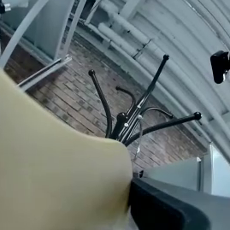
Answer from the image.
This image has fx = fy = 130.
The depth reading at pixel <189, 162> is 17.6 inches.
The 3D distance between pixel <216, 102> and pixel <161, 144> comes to 45.3 inches.
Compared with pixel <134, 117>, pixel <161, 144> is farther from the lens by 31.0 inches.
